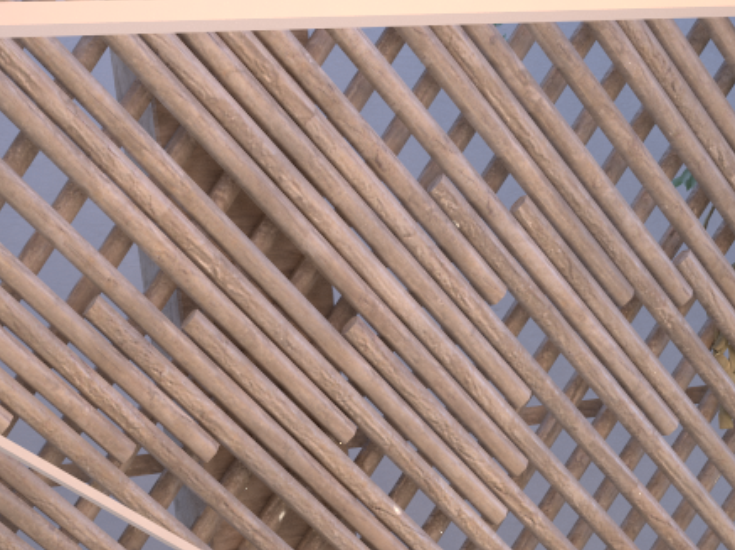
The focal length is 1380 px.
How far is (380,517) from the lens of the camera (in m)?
2.18

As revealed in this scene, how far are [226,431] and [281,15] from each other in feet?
4.64

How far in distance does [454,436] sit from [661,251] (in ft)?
1.54

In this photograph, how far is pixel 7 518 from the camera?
1.91m

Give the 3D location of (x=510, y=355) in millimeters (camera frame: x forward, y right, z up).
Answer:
(2317, 219, -112)

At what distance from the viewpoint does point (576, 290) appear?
2.40 m

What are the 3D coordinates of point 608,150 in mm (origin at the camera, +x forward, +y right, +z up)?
(4164, 617, 280)

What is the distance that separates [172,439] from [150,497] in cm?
23

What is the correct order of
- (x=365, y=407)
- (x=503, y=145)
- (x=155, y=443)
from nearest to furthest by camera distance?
(x=155, y=443), (x=365, y=407), (x=503, y=145)

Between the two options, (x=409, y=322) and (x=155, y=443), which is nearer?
(x=155, y=443)

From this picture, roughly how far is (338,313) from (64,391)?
0.46 metres

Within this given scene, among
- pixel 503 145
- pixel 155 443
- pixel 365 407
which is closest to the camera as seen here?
pixel 155 443

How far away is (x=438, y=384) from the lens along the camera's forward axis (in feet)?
7.38

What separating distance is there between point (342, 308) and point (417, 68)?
180cm

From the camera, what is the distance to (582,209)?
2.40 m

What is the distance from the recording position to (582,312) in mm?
2382

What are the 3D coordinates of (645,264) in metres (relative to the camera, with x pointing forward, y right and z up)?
(2.48, 0.44, 0.01)

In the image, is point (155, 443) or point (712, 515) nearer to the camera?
point (155, 443)

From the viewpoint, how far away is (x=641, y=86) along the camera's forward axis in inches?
97.6

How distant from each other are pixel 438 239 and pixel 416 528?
0.40m

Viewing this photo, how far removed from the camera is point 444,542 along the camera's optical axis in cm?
387

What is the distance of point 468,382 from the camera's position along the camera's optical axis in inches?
89.6

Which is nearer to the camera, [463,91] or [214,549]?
[214,549]
